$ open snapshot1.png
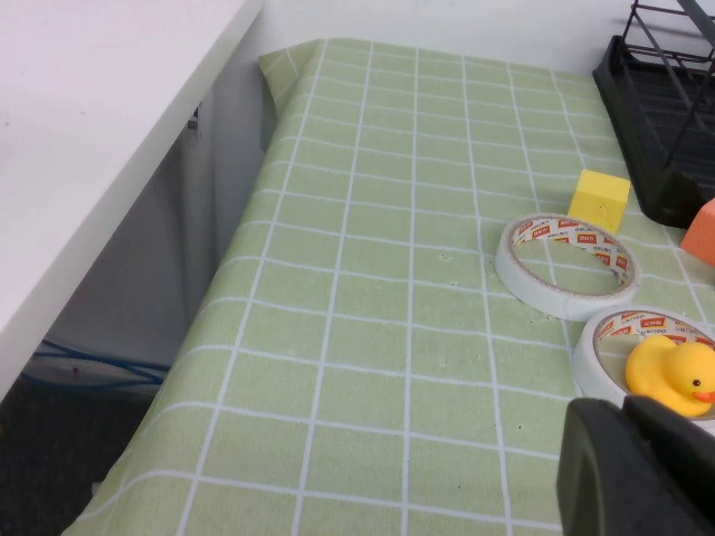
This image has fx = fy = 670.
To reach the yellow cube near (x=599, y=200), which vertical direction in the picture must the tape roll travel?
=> up
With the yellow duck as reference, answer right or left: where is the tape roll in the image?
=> left
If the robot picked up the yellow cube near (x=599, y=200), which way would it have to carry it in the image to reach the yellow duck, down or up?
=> down
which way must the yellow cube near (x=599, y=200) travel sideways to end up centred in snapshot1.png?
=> left
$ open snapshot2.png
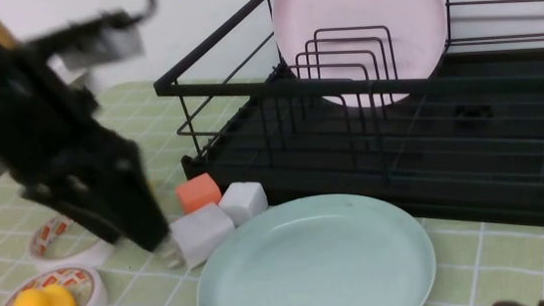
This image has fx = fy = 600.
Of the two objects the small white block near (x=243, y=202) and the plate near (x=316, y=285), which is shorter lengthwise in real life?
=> the small white block
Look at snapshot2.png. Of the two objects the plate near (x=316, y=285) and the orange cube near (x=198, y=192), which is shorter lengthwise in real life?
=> the orange cube
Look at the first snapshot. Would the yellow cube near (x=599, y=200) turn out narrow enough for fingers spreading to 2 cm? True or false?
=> false
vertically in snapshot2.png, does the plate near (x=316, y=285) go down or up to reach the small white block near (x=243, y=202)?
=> up
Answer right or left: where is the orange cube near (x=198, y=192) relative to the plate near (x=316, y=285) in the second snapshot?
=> left
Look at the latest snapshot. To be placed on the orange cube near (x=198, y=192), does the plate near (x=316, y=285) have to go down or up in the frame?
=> up
